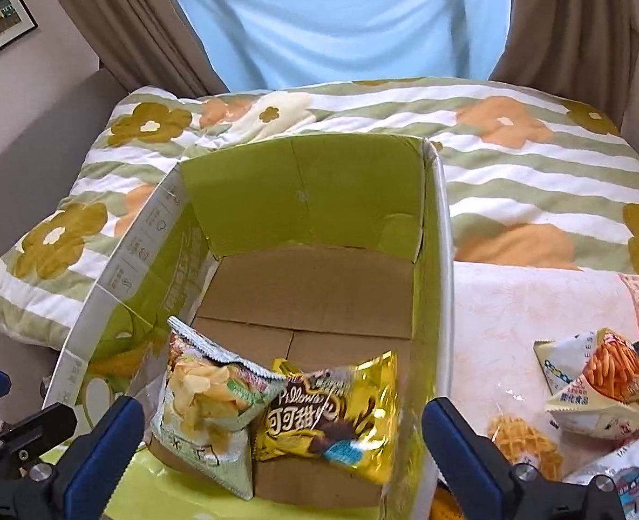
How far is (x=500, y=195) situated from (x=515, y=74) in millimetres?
793

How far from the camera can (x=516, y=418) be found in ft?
0.69

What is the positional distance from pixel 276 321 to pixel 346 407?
0.14 meters

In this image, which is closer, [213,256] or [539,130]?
[213,256]

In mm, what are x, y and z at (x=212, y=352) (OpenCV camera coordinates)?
(-82, 71, 239)

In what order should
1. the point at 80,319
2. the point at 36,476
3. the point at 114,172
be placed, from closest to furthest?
the point at 36,476 → the point at 80,319 → the point at 114,172

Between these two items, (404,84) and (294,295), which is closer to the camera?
(294,295)

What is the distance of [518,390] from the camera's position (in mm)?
237

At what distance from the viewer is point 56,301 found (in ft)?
2.07

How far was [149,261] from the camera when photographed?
0.29 metres

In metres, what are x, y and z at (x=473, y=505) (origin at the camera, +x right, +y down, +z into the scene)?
(0.046, 0.065, 0.066)

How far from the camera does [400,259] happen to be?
350 mm

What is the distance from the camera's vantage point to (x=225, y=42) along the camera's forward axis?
4.251 feet

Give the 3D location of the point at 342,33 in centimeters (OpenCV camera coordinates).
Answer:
(12.9, -98.8, 119.1)

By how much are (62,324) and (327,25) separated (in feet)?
4.77

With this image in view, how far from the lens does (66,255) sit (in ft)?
2.32

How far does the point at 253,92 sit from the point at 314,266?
1123 mm

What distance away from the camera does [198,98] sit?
1.31 meters

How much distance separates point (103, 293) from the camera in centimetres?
23.9

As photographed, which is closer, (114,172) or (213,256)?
(213,256)

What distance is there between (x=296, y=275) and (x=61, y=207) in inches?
38.52

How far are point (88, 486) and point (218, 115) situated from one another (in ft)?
4.16

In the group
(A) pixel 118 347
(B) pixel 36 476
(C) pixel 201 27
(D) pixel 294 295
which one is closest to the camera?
(B) pixel 36 476
